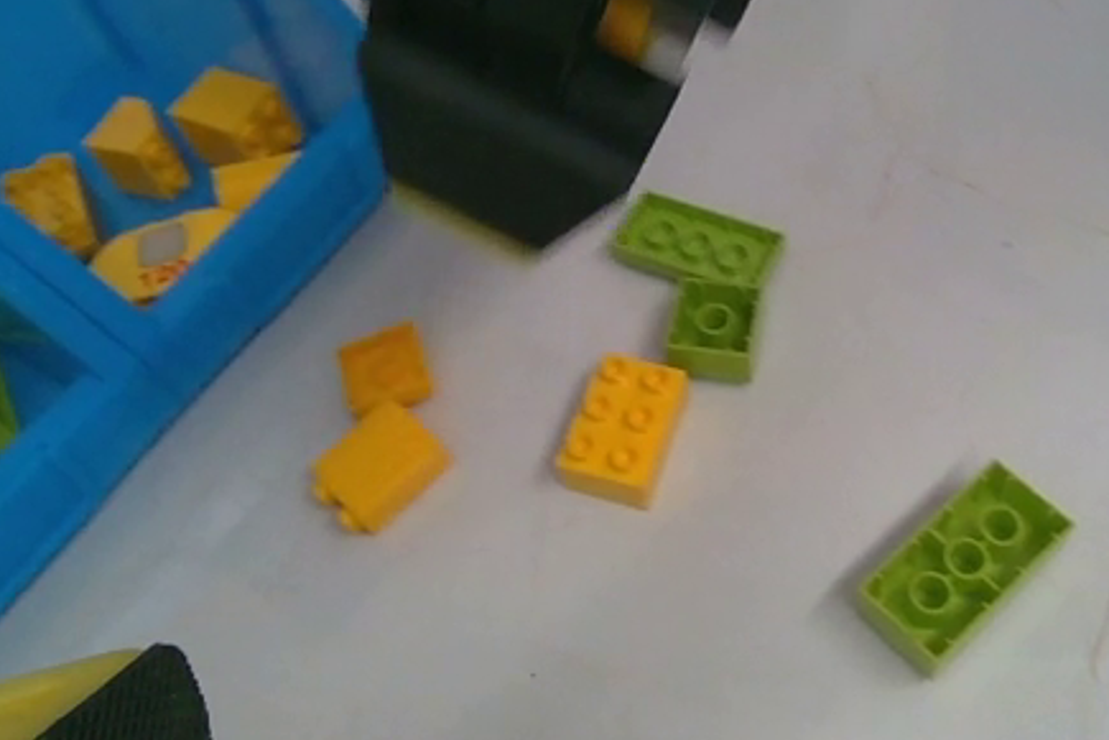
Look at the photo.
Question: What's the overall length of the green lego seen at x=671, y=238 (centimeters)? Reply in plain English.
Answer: Approximately 6.5 cm.

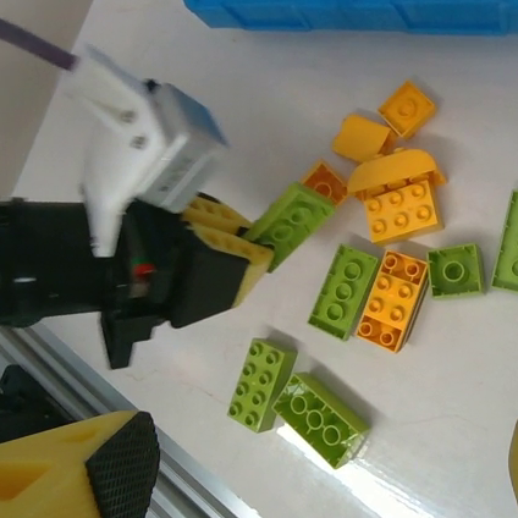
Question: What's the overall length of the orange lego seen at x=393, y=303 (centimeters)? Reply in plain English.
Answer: Approximately 6.2 cm.

